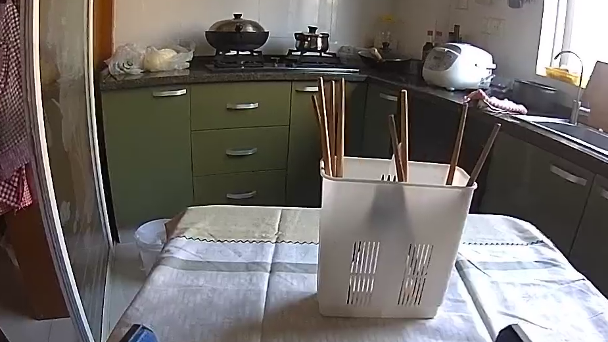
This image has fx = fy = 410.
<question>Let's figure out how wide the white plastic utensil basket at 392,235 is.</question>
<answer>It measures about 135 mm.</answer>
